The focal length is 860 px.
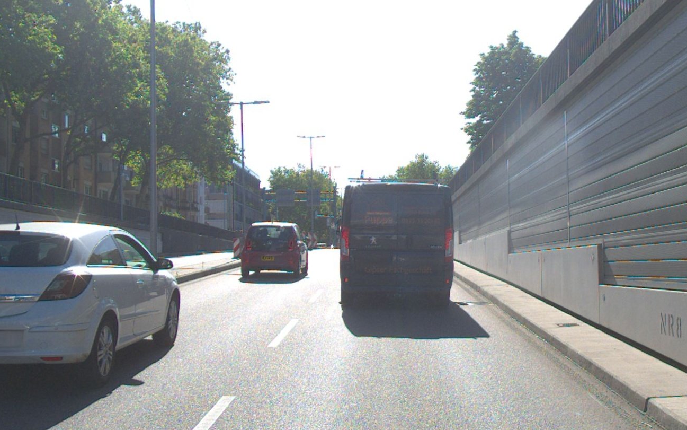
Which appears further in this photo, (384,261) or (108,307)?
(384,261)

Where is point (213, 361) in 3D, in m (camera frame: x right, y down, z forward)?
(-1.41, 1.53, 9.45)

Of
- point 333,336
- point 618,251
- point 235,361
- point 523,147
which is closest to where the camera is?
point 235,361

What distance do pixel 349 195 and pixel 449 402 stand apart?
24.8 ft

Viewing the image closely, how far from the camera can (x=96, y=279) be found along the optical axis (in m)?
7.76

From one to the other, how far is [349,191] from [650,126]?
6.54 m

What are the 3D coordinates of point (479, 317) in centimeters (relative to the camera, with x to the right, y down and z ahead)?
(224, 161, 1398)

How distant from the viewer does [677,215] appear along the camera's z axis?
8177 millimetres

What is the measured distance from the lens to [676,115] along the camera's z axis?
8.18m

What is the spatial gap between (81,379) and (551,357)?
5.18m

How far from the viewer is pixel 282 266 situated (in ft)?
74.5

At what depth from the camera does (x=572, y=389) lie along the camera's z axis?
7837mm

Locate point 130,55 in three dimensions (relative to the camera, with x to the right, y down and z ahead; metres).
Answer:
(-13.42, -9.60, 55.10)

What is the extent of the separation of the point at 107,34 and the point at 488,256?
34.4 meters

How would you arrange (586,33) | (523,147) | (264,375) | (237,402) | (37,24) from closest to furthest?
(237,402) → (264,375) → (586,33) → (523,147) → (37,24)

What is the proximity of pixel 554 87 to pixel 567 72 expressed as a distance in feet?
3.81

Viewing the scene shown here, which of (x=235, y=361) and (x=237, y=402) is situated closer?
(x=237, y=402)

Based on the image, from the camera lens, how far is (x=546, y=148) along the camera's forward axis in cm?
1485

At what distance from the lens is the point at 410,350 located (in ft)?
33.5

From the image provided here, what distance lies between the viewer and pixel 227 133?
79549 millimetres

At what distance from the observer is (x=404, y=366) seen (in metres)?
9.07

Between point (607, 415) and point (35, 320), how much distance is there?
15.1ft

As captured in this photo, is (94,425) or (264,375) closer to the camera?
(94,425)
